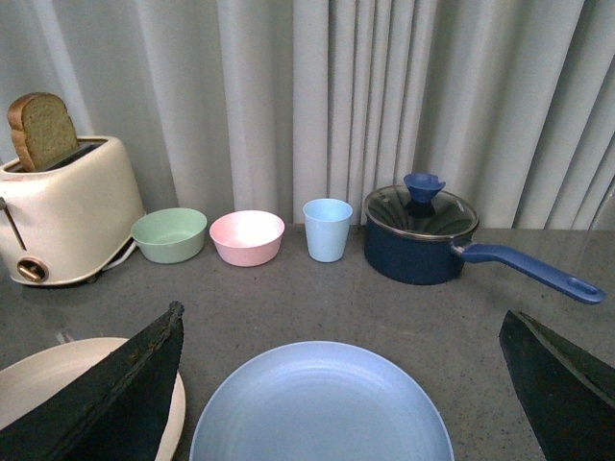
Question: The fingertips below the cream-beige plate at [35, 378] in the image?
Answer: No.

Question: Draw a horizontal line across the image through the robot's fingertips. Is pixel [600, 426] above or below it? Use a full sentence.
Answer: Pixel [600, 426] appears below the robot's fingertips in the image.

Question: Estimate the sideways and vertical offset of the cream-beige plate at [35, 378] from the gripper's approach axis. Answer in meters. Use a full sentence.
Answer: In the gripper frame, pointing the fingers straight at the cream-beige plate at [35, 378] calls for a shift of 0.292 meters to the left and 0.257 meters down.

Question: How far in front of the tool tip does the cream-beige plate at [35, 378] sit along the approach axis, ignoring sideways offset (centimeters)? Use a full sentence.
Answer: In the pointing direction, the distance still to close between the jaws and the cream-beige plate at [35, 378] is 18.9 centimeters.

